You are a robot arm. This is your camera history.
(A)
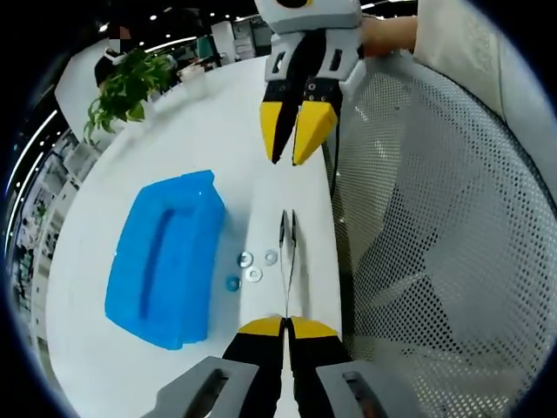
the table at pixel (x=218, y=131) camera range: 31.5cm
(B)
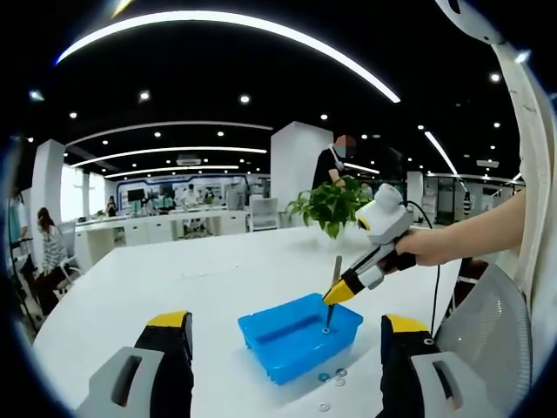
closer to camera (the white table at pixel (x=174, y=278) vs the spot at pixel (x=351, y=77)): the white table at pixel (x=174, y=278)
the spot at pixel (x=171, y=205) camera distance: 448.4cm
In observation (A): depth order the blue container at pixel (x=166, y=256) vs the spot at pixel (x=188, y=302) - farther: the blue container at pixel (x=166, y=256)
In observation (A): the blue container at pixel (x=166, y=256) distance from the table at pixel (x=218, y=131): 26.4cm
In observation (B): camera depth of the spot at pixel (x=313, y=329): 29.9cm
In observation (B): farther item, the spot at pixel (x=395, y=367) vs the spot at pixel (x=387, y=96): the spot at pixel (x=387, y=96)
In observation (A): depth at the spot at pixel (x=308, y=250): 17.3cm
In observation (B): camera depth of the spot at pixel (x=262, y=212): 305.0cm
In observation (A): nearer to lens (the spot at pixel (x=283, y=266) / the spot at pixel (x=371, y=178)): the spot at pixel (x=283, y=266)
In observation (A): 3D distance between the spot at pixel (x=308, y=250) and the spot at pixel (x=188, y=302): 11.7cm
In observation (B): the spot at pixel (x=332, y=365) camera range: 21.2cm
